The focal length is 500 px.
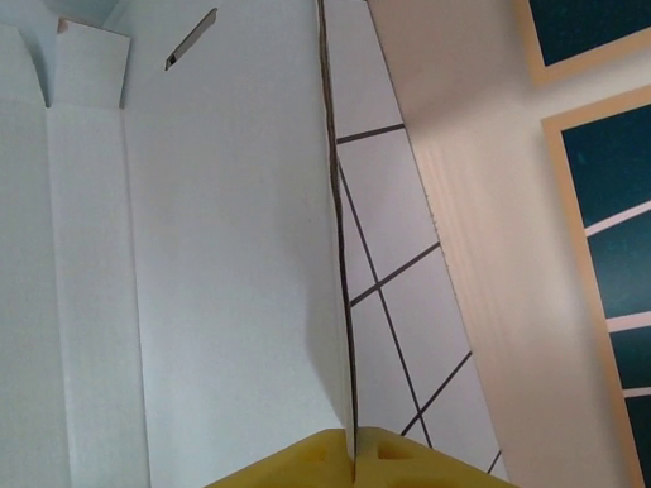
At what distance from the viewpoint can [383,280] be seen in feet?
1.14

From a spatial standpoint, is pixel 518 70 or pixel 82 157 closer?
pixel 82 157

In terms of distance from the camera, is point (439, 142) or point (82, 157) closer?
point (82, 157)

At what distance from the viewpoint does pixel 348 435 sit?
0.267 ft

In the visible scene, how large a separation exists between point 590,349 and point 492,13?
0.25 meters

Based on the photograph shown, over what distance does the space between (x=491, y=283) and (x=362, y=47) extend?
207 mm

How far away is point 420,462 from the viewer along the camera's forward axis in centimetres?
7.3

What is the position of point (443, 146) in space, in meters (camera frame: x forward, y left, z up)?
(0.387, -0.091, 0.075)

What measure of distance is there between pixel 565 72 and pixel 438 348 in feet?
0.70

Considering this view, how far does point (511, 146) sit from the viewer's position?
1.172 feet

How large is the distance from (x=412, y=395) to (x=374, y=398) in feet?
0.15

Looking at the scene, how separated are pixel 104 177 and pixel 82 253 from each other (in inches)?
1.26

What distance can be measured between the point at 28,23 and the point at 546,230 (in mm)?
327

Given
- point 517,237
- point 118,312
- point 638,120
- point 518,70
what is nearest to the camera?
point 118,312

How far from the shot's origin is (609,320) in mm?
349

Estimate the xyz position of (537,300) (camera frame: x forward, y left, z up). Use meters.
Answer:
(0.377, -0.164, -0.043)

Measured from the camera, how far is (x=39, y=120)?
197mm

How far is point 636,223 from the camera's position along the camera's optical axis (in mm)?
323

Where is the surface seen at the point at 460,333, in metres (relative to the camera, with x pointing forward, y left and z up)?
(0.415, -0.114, -0.075)

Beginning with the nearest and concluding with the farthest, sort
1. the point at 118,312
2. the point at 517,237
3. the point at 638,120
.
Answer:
the point at 118,312, the point at 638,120, the point at 517,237

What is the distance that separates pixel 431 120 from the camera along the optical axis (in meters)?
0.39

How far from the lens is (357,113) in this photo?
1.169ft

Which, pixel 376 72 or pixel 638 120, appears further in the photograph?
pixel 376 72
